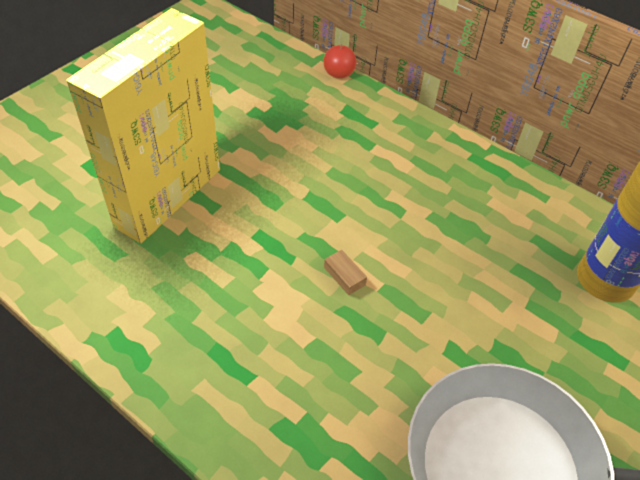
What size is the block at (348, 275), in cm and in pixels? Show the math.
True size ≈ 6.3 cm
Endpoints: (331, 256), (359, 288)
Size in the image = sqrt((359 - 331)^2 + (288 - 256)^2) = 43 px
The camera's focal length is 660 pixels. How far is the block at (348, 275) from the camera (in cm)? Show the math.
Depth = focal length * true size / size in the image = 660 * 6.3 / 43 = 96.7 cm
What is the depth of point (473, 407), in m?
0.850
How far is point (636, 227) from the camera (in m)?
0.850
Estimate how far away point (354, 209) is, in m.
1.059
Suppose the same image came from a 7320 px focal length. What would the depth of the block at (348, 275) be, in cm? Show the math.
Depth = focal length * true size / size in the image = 7320 * 6.3 / 43 = 1072.5 cm
